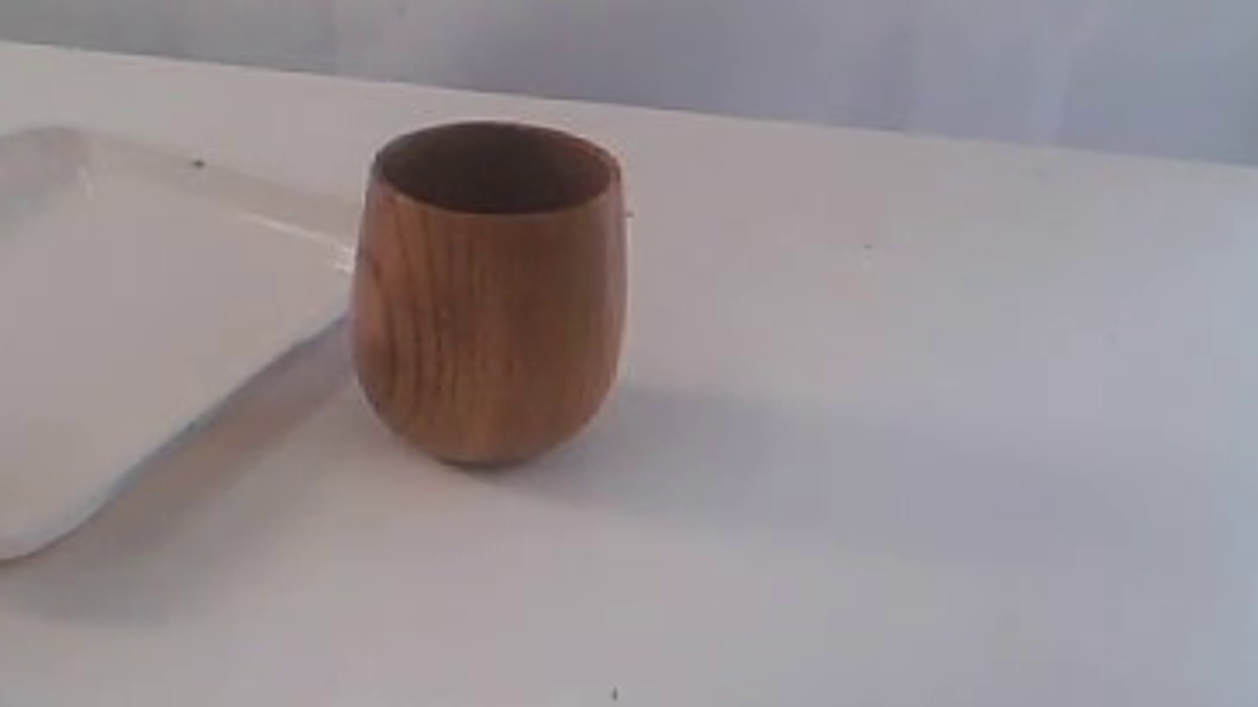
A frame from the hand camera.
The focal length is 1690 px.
Does the wooden cup located at x=487, y=294 measure less than 9 cm from side to side? Write 1 for yes and 0 for no. -> 1
Which one is closer to the lens, the wooden cup located at x=487, y=294 or the tray located at x=43, y=339, in this image? -> the wooden cup
